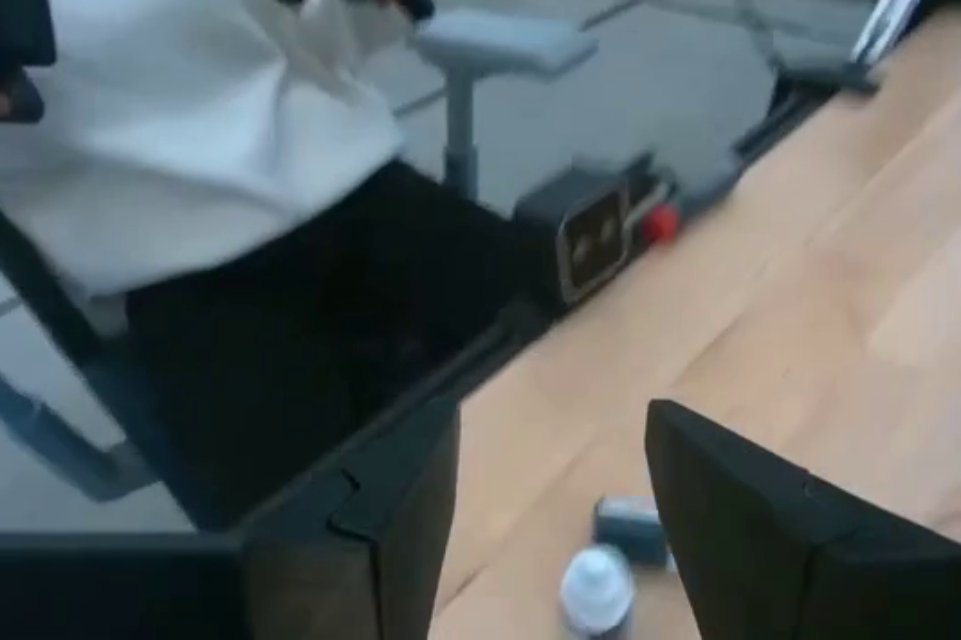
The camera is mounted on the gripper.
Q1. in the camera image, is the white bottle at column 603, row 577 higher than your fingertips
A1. no

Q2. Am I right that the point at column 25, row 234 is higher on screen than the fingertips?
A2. yes

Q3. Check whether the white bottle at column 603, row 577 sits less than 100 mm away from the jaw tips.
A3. yes

